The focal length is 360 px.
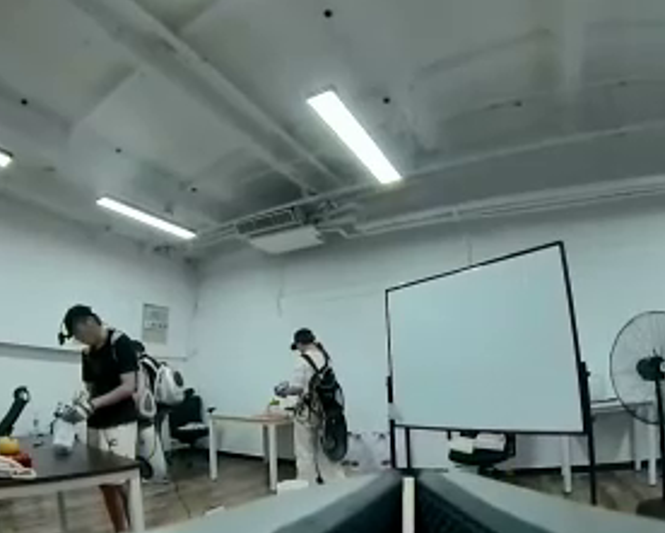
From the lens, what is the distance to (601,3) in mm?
2002

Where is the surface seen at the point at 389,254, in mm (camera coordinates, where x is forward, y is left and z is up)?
(4325, -673, 149)

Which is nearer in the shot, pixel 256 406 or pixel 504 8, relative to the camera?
pixel 504 8

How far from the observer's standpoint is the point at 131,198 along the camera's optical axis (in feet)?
14.241

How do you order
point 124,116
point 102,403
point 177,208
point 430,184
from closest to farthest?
point 102,403, point 124,116, point 430,184, point 177,208

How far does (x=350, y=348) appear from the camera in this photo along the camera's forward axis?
4250 mm

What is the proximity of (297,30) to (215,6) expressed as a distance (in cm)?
63.7

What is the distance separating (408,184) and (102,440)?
12.319 feet

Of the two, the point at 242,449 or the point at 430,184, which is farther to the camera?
the point at 242,449

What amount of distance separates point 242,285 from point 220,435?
2265 millimetres

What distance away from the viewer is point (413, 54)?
2802 millimetres

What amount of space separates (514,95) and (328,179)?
2.264 m

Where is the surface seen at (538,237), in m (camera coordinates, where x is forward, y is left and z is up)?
(3.440, -2.161, 0.338)

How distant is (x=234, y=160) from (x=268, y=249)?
1324mm

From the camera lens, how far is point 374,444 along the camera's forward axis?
11.580 feet

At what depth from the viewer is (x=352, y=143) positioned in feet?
8.595

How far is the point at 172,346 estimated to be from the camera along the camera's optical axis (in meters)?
5.463

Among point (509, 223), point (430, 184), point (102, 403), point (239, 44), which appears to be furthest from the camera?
point (430, 184)

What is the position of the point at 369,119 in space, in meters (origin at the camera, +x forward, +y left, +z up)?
(3.551, -0.343, 1.492)

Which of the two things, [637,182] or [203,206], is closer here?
[637,182]

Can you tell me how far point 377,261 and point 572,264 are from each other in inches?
88.10

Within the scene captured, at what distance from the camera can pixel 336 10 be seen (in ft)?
8.010

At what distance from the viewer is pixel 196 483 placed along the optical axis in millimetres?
3581
